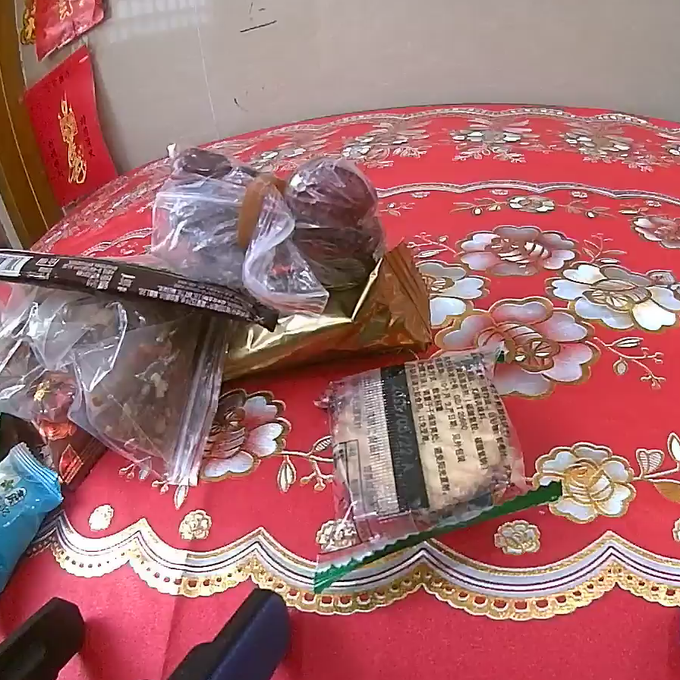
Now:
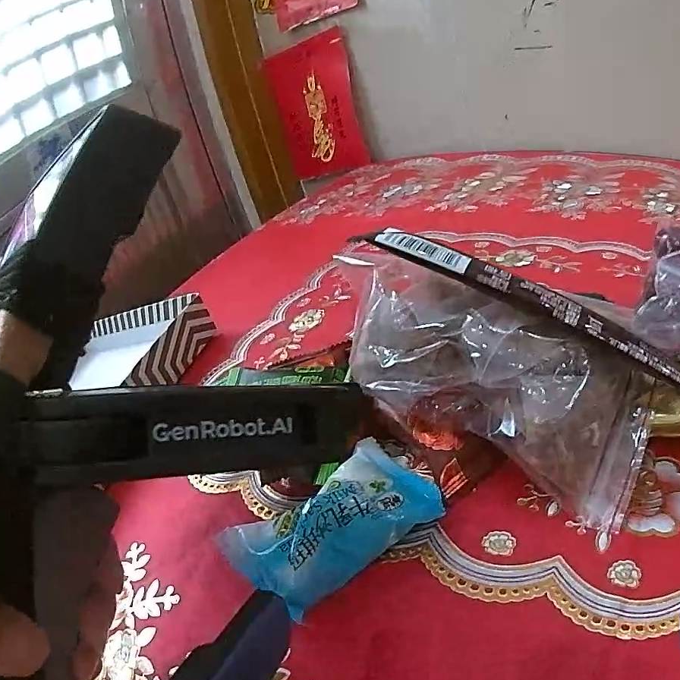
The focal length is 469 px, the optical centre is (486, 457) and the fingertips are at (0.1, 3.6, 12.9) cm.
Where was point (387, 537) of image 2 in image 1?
[23, 531]
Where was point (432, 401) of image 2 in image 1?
[36, 398]
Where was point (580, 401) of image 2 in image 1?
[125, 359]
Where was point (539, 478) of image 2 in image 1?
[120, 445]
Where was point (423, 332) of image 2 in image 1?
[4, 339]
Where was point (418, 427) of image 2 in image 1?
[44, 424]
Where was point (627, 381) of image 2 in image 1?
[199, 325]
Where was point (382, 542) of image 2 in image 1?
[21, 537]
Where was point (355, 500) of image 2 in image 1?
out of view
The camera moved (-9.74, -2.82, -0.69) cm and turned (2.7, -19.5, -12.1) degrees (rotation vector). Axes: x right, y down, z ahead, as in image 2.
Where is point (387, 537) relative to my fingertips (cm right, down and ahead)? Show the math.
In image 1: (23, 531)
Lens distortion: too large to triangulate
Depth by eye ≈ 16.9 cm
Right of the camera = (x - centre x) × depth / focal length = (387 - 486) × 16.9 / 469 = -3.6 cm
Down from the camera = (y - centre y) × depth / focal length = (537 - 457) × 16.9 / 469 = 2.9 cm
From the fingertips = (right, down, depth) - fingertips = (-3.6, 2.9, 16.9) - (0.1, 3.6, 12.9) = (-3.7, -0.7, 4.0) cm
Between the fingers? no
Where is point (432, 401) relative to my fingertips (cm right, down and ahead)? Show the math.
In image 1: (36, 398)
Lens distortion: too large to triangulate
Depth by eye ≈ 16.7 cm
Right of the camera = (x - centre x) × depth / focal length = (432 - 486) × 16.7 / 469 = -1.9 cm
Down from the camera = (y - centre y) × depth / focal length = (401 - 457) × 16.7 / 469 = -2.0 cm
From the fingertips = (right, down, depth) - fingertips = (-1.9, -2.0, 16.7) - (0.1, 3.6, 12.9) = (-2.0, -5.6, 3.8) cm
Between the fingers? no
